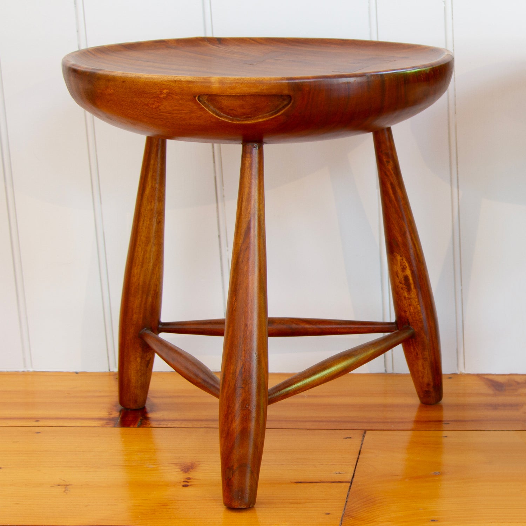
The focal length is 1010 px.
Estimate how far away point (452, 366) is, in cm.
154.2
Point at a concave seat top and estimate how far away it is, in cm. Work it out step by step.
Position in the image: (257, 87)
Opposite edges: (68, 87), (446, 85)
Span in the image = √((446 - 68)² + (87 - 85)²) = 378 px
Actual span ≈ 41.0 cm
Distance = focal length × actual span / span in the image = 1010 × 41.0 / 378 = 109.6 cm
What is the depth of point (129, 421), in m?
1.417
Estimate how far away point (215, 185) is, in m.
1.519
